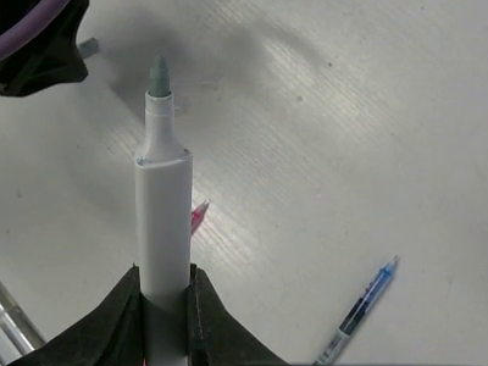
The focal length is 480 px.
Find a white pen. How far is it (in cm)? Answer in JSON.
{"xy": [162, 161], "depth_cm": 10.7}
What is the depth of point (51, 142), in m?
0.46
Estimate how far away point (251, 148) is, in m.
0.37
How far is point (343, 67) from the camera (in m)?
0.34
